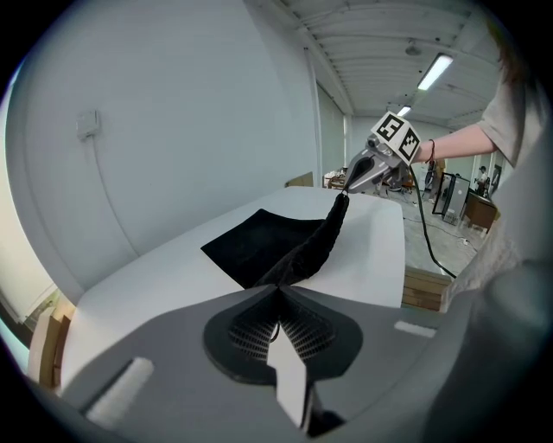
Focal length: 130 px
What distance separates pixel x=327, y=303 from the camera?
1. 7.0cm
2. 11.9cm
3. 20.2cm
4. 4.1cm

1.

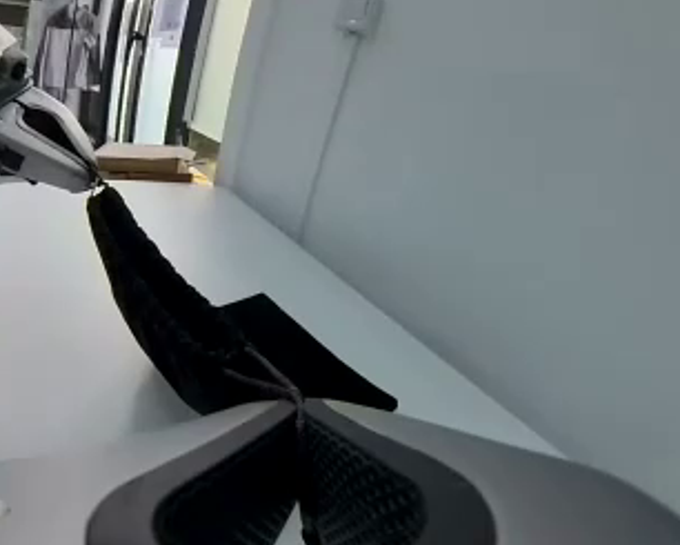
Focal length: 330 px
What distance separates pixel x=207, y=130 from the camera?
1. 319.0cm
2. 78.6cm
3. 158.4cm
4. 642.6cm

3.

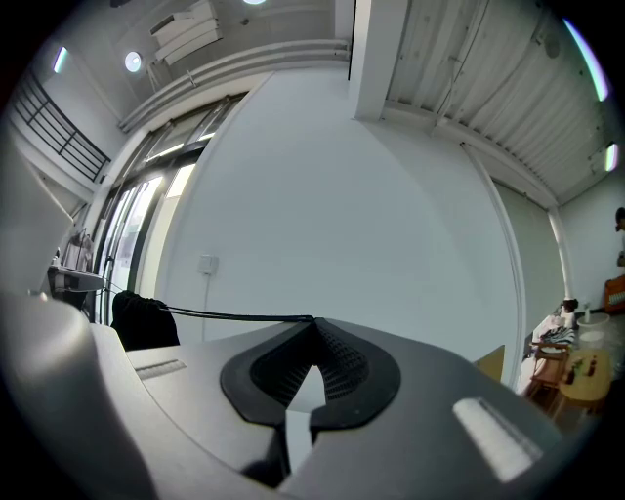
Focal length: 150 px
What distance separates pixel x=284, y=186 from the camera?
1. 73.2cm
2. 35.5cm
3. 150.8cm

1.

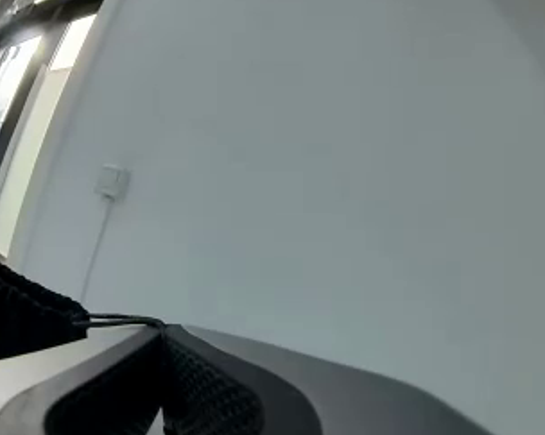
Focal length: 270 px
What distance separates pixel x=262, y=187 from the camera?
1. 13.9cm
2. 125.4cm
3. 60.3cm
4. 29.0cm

3.

